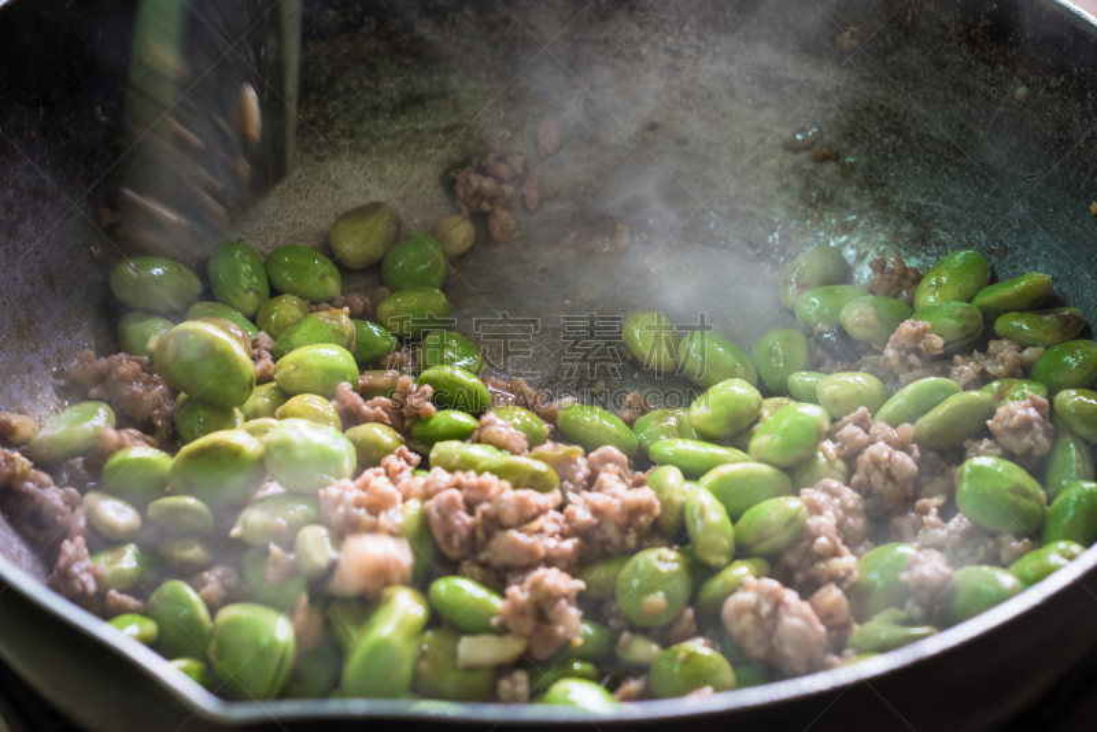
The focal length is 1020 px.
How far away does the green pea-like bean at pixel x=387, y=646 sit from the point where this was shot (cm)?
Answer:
23.0
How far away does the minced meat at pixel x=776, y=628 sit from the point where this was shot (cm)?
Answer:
24.2
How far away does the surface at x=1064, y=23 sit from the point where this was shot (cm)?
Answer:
31.7
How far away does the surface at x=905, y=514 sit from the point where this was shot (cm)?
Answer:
28.9
